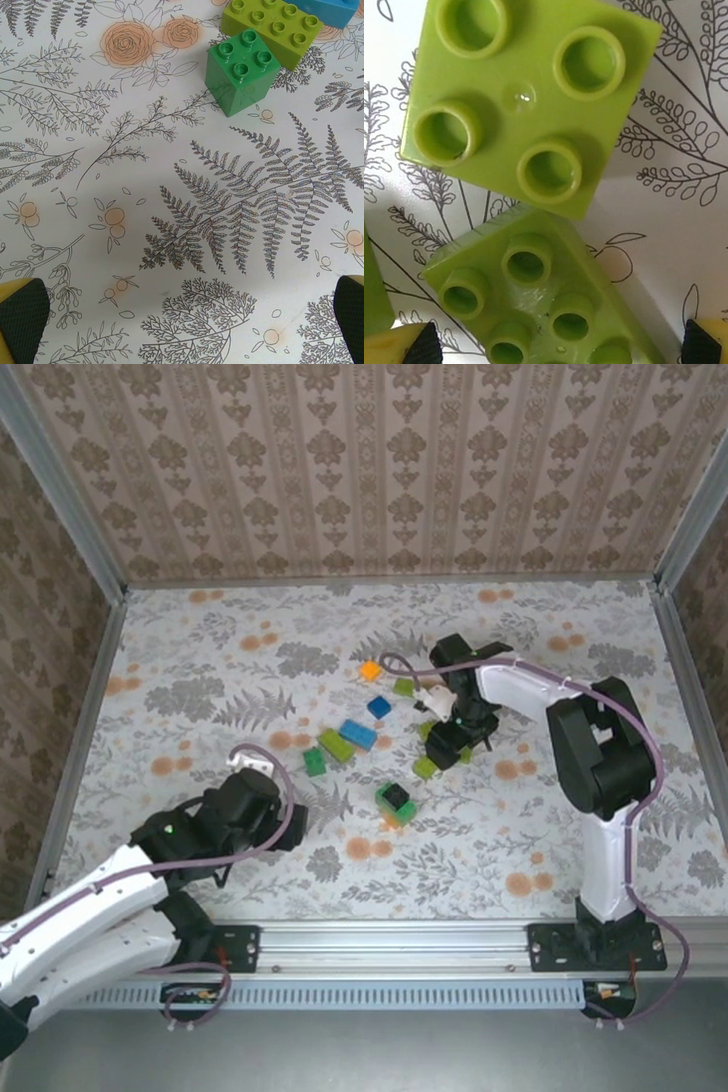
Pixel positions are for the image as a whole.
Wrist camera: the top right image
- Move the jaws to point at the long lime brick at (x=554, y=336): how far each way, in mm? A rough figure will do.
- Left by 2 mm, up by 11 mm
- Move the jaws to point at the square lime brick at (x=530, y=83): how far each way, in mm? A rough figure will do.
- Left by 5 mm, up by 62 mm
